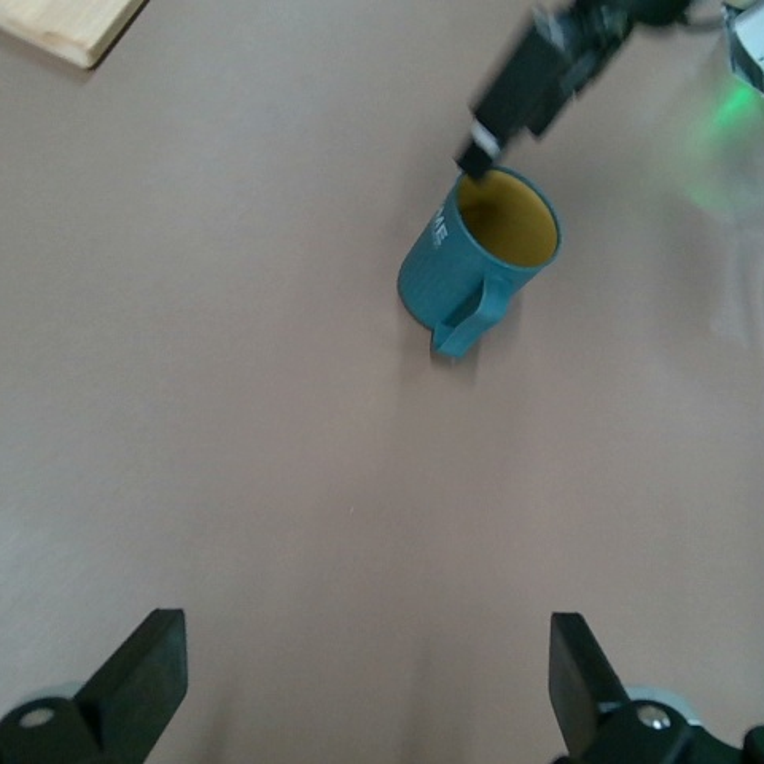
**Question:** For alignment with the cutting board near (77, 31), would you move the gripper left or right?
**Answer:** left

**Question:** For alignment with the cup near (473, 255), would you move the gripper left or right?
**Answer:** right

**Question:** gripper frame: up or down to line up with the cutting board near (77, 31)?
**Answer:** up

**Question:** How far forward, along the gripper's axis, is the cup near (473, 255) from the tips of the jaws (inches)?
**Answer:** 8.6 in

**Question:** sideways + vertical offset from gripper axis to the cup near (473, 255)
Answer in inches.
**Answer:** 1.9 in right, 4.9 in up

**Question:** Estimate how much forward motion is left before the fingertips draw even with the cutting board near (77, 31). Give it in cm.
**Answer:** 26.9 cm

